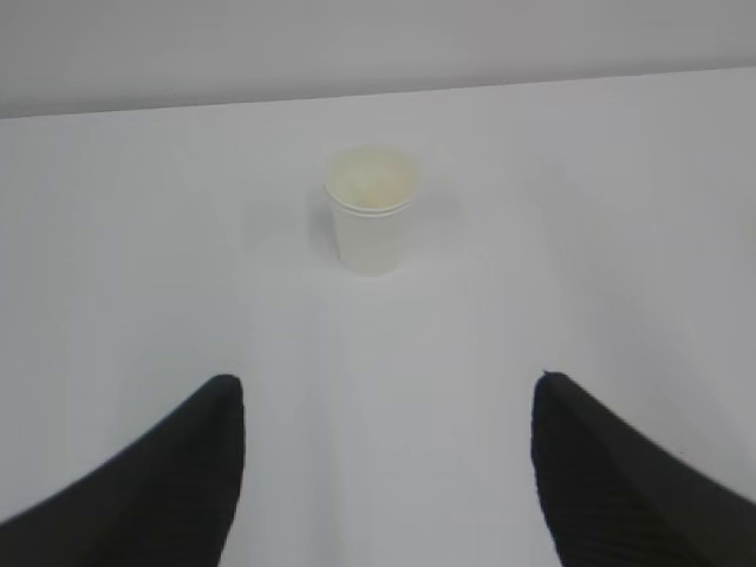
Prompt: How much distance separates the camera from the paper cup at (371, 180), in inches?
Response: About 17.5in

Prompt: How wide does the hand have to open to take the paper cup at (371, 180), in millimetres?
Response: About 54mm

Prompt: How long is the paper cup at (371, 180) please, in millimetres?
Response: About 99mm

